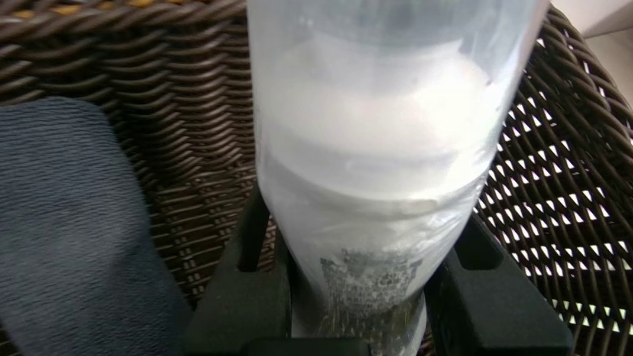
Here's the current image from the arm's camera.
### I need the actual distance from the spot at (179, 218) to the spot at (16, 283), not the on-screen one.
about 8.4 cm

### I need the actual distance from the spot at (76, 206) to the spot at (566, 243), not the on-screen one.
about 20.0 cm

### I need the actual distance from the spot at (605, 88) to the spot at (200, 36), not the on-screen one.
about 16.1 cm

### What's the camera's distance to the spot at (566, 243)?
about 17.5 cm

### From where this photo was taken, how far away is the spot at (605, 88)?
about 15.4 cm

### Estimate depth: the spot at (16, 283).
about 10.8 cm

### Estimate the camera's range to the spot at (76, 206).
about 11.8 cm

